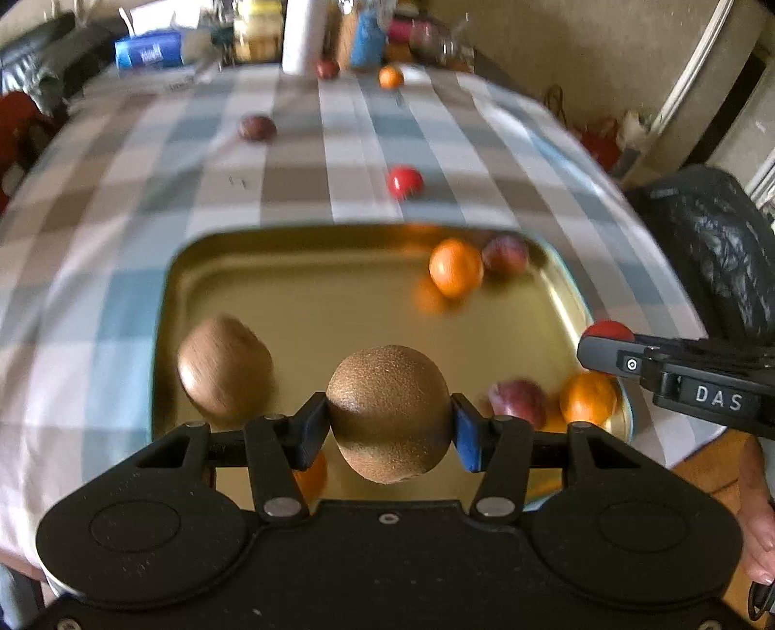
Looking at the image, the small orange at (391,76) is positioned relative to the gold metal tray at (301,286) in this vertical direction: up.
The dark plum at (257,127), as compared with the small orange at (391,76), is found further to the left in the image.
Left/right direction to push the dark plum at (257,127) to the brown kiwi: right.
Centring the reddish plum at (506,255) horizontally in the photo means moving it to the left.
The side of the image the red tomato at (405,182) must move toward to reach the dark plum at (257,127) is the left.
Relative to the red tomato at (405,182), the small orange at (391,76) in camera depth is farther.
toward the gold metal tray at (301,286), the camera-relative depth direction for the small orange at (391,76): closer
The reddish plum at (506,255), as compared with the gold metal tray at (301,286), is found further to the right in the image.
